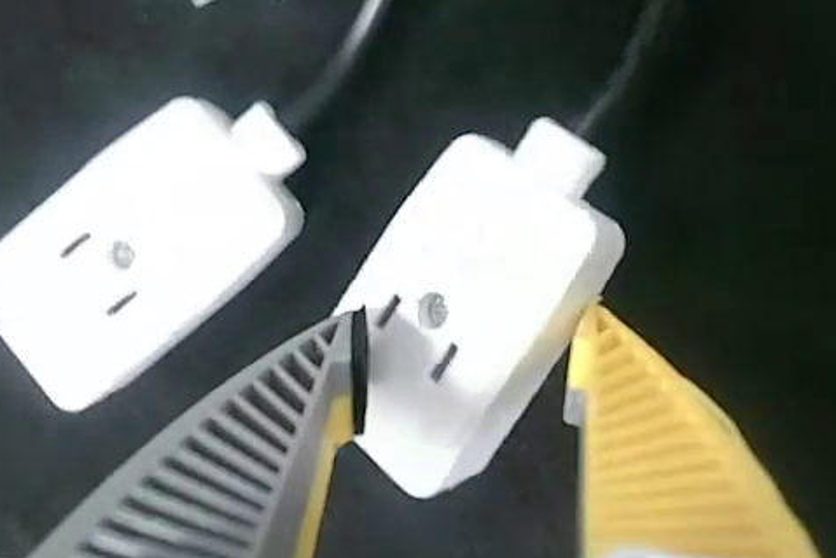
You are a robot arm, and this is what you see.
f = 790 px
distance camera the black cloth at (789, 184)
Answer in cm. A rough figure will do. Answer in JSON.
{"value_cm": 12}

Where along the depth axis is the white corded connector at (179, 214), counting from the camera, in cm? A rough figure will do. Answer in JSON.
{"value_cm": 12}

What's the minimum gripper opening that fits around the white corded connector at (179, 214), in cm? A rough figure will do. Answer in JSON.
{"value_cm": 3}

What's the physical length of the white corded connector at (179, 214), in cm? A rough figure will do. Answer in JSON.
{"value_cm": 6}

